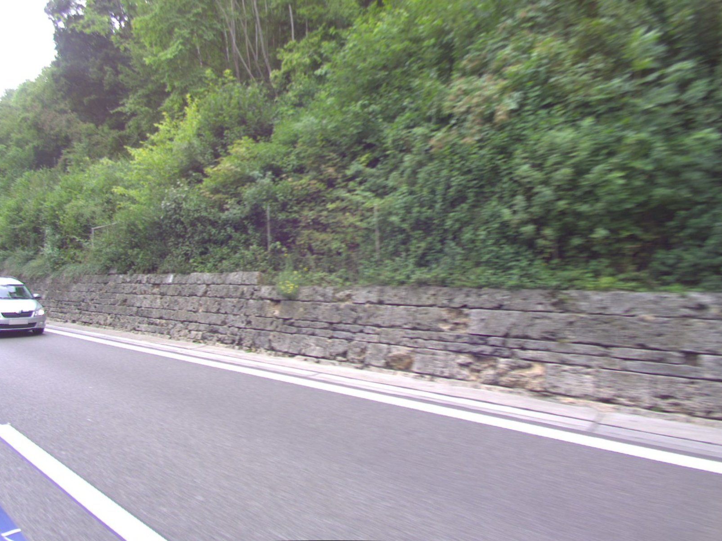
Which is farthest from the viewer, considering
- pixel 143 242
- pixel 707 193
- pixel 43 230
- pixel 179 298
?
pixel 43 230

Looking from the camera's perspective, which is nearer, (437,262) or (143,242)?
(437,262)

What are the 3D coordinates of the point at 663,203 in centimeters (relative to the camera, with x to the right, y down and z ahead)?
(372, -81, 582)

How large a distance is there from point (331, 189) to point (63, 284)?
1279cm

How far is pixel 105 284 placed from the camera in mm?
14336

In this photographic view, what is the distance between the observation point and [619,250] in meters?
6.06

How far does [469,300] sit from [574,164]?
2249mm

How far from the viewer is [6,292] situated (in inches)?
565

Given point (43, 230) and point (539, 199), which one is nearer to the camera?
point (539, 199)

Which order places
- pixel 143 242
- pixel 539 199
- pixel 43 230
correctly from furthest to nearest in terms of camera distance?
pixel 43 230 > pixel 143 242 > pixel 539 199

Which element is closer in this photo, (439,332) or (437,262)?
(439,332)

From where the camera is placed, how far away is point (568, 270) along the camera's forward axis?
6.07 meters

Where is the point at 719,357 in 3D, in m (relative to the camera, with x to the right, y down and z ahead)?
(3.73, 0.88, 4.95)

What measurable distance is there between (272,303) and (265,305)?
0.17 m

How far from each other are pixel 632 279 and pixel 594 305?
0.55 meters

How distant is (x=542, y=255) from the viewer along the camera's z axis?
6.47m

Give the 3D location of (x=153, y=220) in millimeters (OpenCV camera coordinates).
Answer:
(-6151, -1434, 12941)

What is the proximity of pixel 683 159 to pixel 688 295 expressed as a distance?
158 centimetres

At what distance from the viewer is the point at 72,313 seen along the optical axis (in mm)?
15247

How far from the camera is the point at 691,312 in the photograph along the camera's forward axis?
17.1 ft

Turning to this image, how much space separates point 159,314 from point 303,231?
4.83m

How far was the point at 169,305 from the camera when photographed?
37.9 feet

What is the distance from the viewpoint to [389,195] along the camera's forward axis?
927cm
